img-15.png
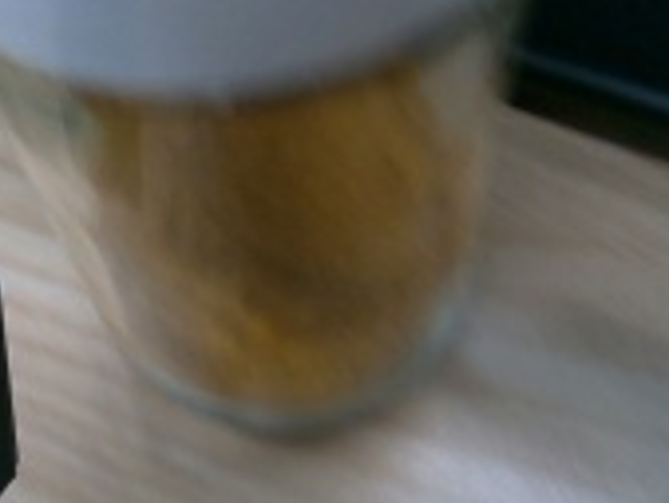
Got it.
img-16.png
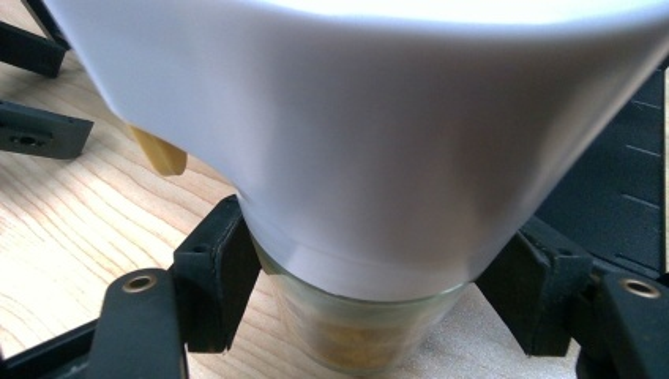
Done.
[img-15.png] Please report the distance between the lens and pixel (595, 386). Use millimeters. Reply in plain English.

Looks like 127 mm.

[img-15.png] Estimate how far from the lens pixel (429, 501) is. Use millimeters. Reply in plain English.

The camera is 118 mm from pixel (429, 501).

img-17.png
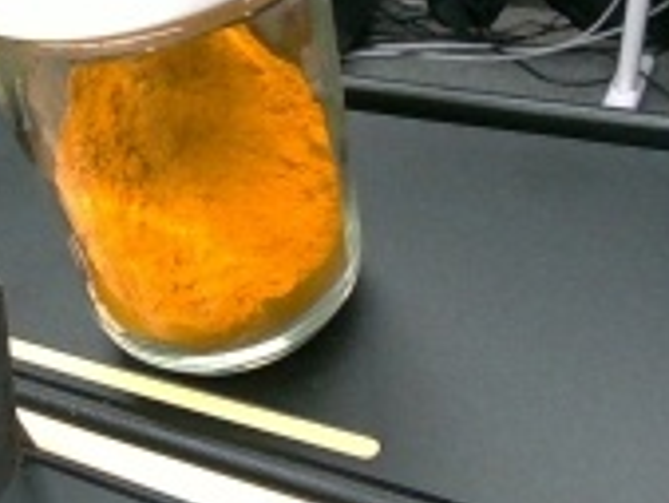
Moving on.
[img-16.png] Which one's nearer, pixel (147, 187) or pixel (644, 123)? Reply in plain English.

Pixel (147, 187) sits closer.

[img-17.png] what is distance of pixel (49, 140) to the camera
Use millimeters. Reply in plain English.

About 127 mm from the camera.

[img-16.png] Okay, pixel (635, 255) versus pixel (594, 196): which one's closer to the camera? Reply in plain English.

It looks like pixel (635, 255) is nearer.

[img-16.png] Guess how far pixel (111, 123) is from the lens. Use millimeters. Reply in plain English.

Its depth is about 173 mm.

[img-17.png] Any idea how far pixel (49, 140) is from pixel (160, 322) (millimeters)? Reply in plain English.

The distance is about 39 mm.

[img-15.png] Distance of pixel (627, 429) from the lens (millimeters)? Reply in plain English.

124 mm or so.

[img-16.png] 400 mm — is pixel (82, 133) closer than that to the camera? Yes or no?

yes

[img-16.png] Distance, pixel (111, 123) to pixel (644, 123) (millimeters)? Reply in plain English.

They're about 273 mm apart.

